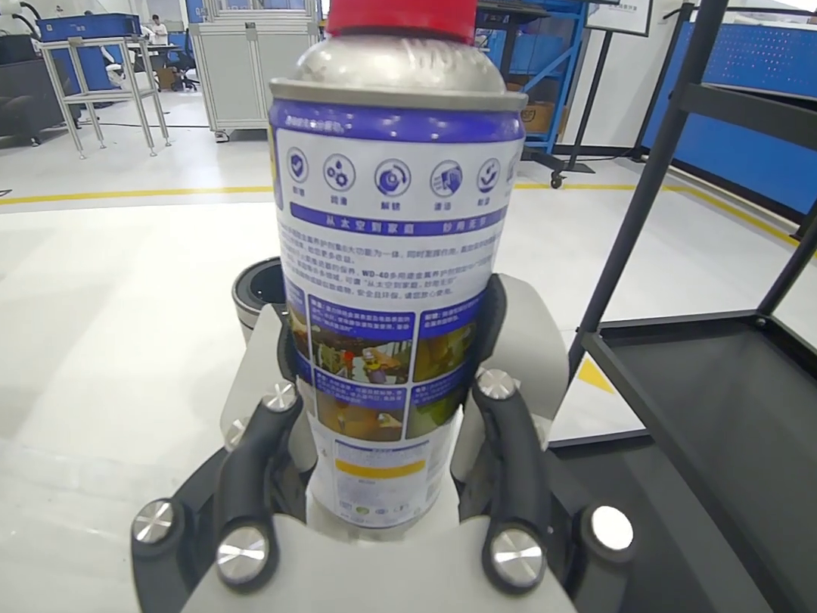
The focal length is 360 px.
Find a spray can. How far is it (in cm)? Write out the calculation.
Position in the image: (394, 287)
Opposite edges: (278, 225), (503, 225)
Apparent size = 503 − 278 = 225 px
True size ≈ 5.5 cm
Depth = focal length × true size / apparent size = 360 × 5.5 / 225 = 8.8 cm
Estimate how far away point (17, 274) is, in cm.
28.7
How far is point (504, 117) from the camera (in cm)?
7.6
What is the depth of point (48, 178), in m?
2.313
